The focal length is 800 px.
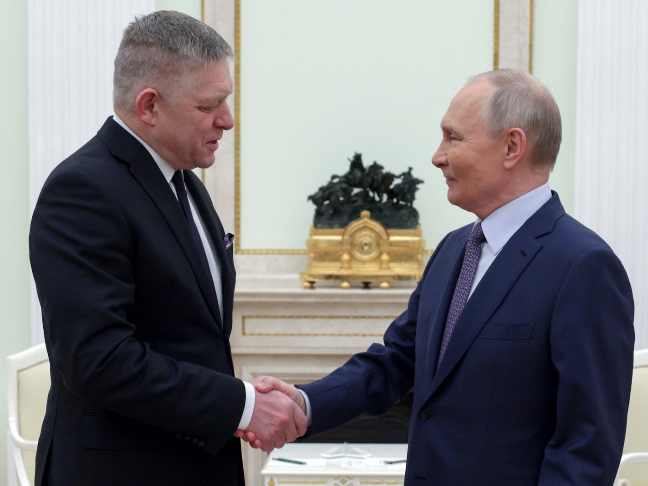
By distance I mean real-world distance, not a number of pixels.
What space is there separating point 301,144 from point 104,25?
4.46 ft

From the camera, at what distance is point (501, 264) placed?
5.71 feet

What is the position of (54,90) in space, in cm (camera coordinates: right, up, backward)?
(-159, 90, -473)

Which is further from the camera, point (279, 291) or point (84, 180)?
point (279, 291)

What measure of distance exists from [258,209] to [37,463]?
3083mm

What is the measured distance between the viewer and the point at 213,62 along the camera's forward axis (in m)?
1.96

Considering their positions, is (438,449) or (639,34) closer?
(438,449)

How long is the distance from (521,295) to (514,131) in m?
0.37

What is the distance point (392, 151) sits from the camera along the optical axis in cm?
488

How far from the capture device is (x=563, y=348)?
1582mm

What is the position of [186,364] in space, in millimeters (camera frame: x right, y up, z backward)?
(-311, -275, -1799)

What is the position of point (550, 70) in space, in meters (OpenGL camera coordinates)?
(1.38, 1.05, -4.83)

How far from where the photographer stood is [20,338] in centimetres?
485

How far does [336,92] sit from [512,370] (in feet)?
11.3

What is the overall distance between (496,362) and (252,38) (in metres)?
3.60

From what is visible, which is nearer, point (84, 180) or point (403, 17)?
point (84, 180)

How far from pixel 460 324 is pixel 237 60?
11.3ft

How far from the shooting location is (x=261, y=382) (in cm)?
212

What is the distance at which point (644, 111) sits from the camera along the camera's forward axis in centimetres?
470

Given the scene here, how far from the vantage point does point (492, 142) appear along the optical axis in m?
1.80

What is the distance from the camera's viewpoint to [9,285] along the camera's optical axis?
483 centimetres
